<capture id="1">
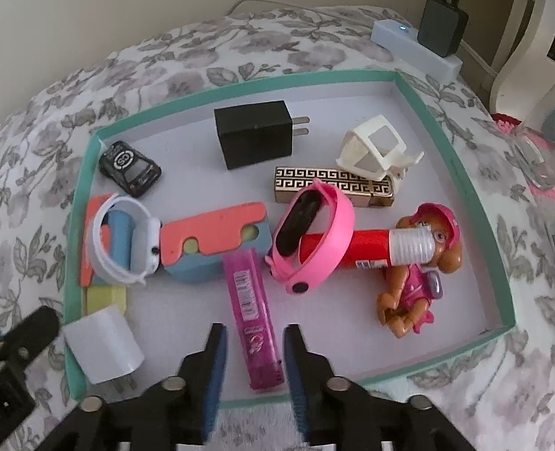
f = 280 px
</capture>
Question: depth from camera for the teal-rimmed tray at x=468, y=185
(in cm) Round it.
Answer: 17 centimetres

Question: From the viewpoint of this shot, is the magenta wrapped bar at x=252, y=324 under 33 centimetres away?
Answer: yes

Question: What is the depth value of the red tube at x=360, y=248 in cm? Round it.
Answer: 14 centimetres

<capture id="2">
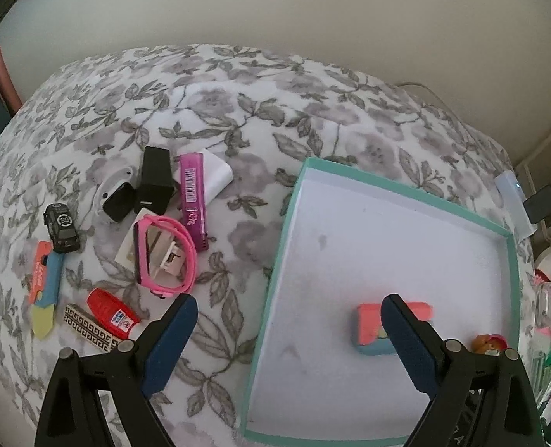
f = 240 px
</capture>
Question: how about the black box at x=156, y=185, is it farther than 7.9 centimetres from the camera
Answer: yes

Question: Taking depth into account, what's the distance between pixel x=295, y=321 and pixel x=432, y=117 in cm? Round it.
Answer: 39 centimetres

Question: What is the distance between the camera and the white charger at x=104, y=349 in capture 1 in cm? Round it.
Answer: 13 centimetres

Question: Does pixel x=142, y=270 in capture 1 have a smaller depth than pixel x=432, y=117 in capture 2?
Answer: yes

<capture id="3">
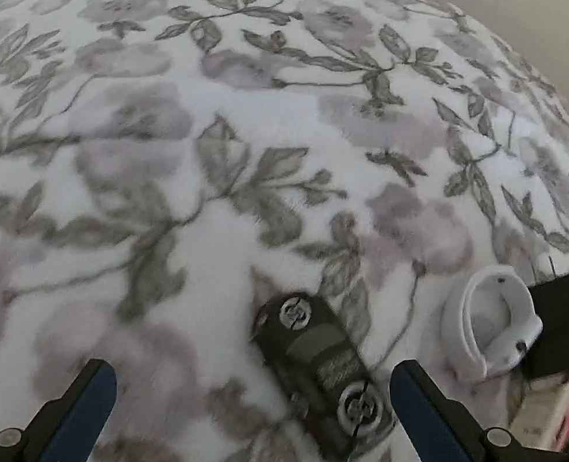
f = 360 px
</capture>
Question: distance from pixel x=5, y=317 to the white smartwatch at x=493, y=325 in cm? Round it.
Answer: 25 centimetres

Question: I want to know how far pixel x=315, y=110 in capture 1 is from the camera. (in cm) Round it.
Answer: 23 centimetres

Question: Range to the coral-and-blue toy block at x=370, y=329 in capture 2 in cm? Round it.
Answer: 16 centimetres

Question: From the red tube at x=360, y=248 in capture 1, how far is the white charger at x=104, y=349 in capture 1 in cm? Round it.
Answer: 16 centimetres

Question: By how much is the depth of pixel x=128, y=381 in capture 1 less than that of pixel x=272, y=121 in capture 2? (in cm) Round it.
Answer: 12 centimetres

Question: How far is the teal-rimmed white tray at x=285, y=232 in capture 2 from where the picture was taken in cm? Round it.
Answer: 18 centimetres

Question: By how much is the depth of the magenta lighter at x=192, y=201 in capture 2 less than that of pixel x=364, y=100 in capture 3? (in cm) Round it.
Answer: 3 centimetres

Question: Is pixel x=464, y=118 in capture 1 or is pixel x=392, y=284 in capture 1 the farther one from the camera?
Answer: pixel x=464, y=118 in capture 1

